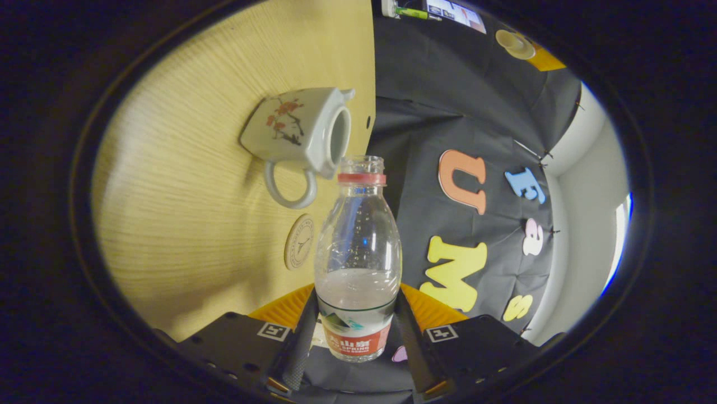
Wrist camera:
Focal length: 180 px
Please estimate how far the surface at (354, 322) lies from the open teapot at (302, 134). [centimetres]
13.9 centimetres.

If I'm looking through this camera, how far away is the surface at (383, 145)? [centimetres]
82.6 centimetres.

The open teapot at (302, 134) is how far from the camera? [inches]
3.9 inches.

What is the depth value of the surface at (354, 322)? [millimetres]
97 millimetres.

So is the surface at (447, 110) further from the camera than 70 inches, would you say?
No.

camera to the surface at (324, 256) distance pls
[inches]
4.2 inches.

